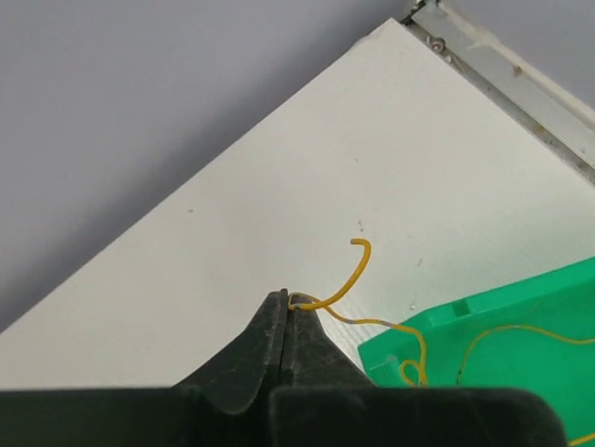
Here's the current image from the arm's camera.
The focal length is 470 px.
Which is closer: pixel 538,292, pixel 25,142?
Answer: Pixel 538,292.
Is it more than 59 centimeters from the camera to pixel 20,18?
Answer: No.
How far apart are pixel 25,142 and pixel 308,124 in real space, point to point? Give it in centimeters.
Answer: Approx. 19.1 centimeters.
